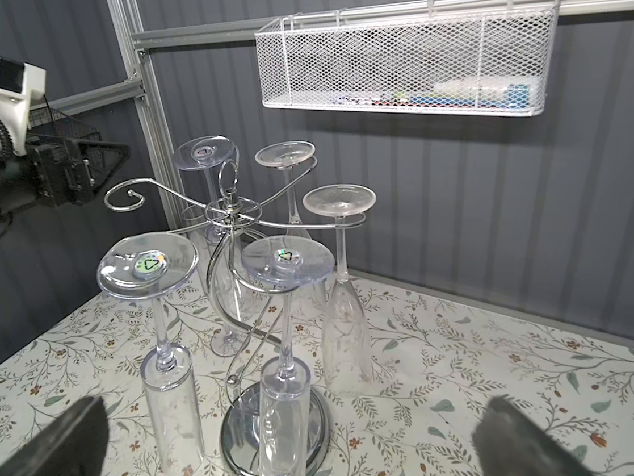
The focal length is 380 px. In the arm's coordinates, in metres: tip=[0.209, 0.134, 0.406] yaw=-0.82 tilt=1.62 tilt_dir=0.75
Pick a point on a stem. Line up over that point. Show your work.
Stem: pixel (167, 362)
Spot straight below the gripper: below the image
Error right in the image: about -0.128 m
Error up in the image: about 0.189 m
Image right, in the arm's axes = (cos(yaw), sin(yaw)) = (cos(-0.82), sin(-0.82)) = (0.682, -0.731)
Image up, in the arm's axes = (-sin(yaw), cos(yaw)) = (0.731, 0.682)
Move = error right * image right + error up * image up = -0.128 * (0.682, -0.731) + 0.189 * (0.731, 0.682) = (0.051, 0.222) m
Target = tip + move = (0.209, 0.134) + (0.051, 0.222) = (0.260, 0.356) m
Length of the move = sqrt(0.051^2 + 0.222^2) = 0.228 m
Lined up already (within 0.02 m)? 0.228 >= 0.02, so no
